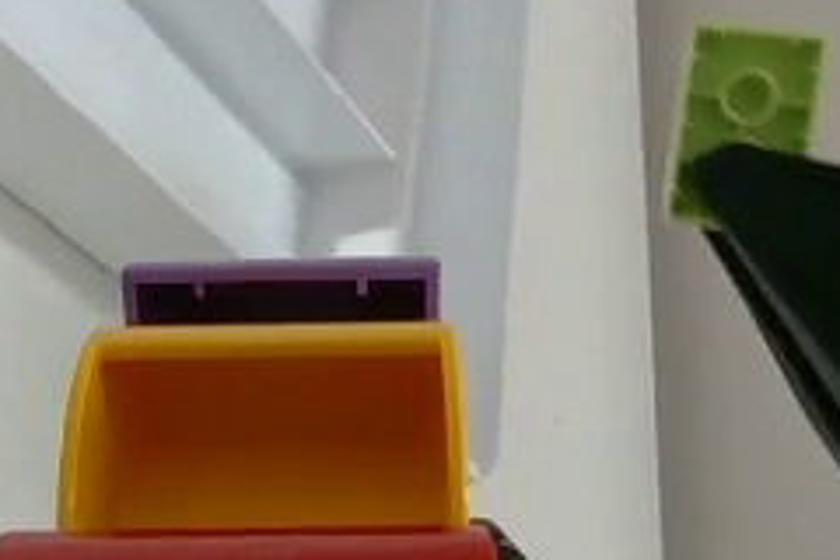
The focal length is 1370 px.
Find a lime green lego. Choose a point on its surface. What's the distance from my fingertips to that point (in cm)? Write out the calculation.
Where the fingertips would meet: at (310, 543), depth ≈ 14.9 cm
Lime green lego: at (750, 78), depth ≈ 31.5 cm
Forward = object depth - fingertip depth = 31.5 - 14.9 = 16.6 cm
Right of the fingertips ≈ 9.5 cm
Down from the fingertips ≈ -8.9 cm
Distance = √(forward² + right² + down²) = √(16.6² + 9.5² + (-8.9)²) = 21.1 cm
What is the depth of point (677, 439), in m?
0.856
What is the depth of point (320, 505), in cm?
11.4
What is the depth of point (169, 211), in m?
0.320
